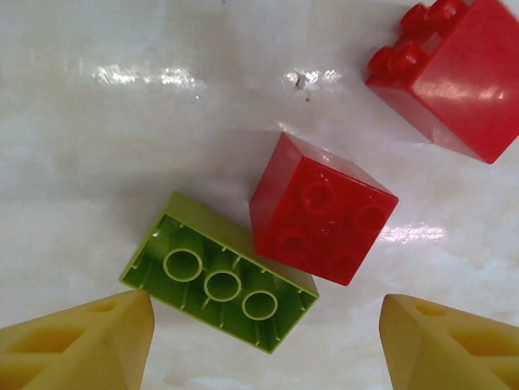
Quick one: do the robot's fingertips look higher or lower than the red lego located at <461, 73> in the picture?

The robot's fingertips are lower in the picture.

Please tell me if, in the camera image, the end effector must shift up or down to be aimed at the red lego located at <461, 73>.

In the wrist camera image, pointing straight at the red lego located at <461, 73> requires the gripper to move up.

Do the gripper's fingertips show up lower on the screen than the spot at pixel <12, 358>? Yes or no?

No.

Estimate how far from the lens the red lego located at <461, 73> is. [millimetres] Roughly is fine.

The range from the camera to the red lego located at <461, 73> is 92mm.

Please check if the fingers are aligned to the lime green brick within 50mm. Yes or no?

Yes.

